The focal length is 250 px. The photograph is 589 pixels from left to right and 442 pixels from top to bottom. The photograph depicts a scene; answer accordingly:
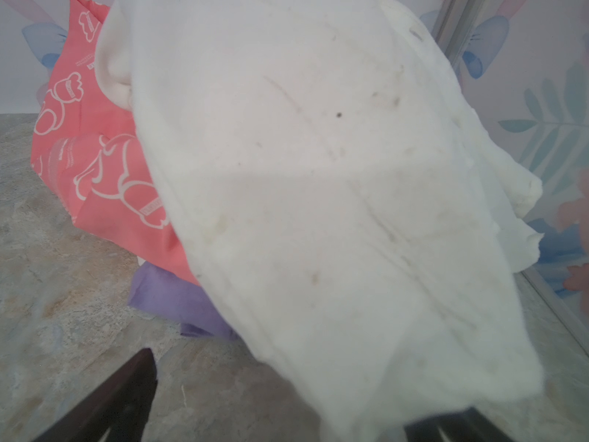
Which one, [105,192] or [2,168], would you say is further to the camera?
[2,168]

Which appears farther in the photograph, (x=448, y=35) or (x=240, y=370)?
(x=448, y=35)

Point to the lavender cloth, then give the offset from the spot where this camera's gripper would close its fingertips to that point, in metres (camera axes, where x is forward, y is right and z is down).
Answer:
(176,302), offset (0.063, -0.069, 0.000)

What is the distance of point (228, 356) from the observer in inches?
6.40

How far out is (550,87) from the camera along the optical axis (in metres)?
0.275

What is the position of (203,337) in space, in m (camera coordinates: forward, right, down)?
(0.168, -0.064, 0.076)

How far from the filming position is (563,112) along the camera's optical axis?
0.266 meters

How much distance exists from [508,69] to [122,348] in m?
0.470

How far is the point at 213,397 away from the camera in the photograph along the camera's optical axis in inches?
5.82

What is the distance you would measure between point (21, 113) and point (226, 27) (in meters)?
0.502

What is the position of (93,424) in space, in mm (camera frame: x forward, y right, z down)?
(59, -51, 49)

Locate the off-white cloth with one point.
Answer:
[321,192]

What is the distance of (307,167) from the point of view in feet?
0.227

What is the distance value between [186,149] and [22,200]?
288 mm

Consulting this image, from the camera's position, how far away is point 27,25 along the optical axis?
292 millimetres

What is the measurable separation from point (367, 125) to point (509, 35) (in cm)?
37.7

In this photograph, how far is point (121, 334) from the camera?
6.45 inches

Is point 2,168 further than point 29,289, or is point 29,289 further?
point 2,168

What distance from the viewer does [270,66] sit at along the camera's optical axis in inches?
2.99
